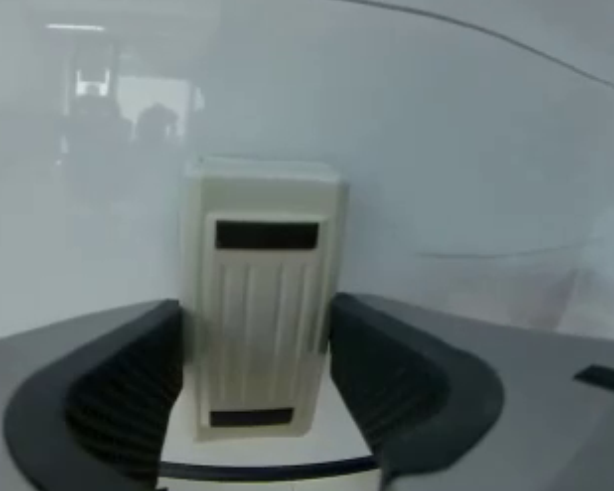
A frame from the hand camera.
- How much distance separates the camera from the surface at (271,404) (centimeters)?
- 11.9 centimeters
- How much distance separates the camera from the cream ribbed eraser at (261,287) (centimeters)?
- 9.8 centimeters
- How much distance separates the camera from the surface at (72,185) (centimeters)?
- 11.6 centimeters
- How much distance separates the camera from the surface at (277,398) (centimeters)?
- 11.9 centimeters
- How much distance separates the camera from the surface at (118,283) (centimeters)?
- 13.6 centimeters
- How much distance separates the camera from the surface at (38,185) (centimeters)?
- 11.3 centimeters
